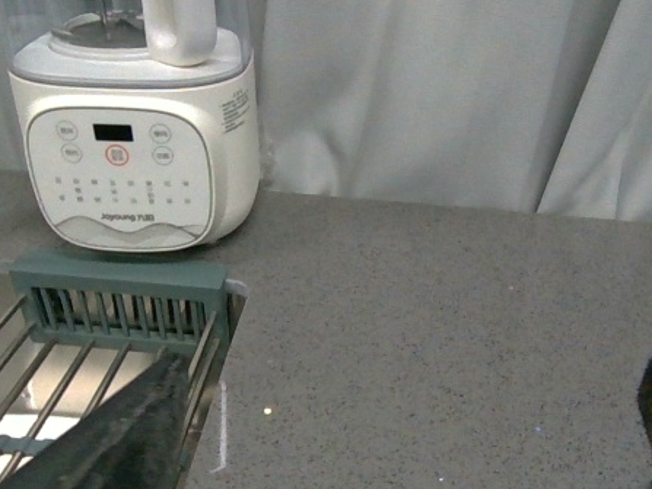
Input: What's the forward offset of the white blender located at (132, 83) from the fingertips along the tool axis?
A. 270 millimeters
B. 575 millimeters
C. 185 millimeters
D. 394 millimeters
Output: D
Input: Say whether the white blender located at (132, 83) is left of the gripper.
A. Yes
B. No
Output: A
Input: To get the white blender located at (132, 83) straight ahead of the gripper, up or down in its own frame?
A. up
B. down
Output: B
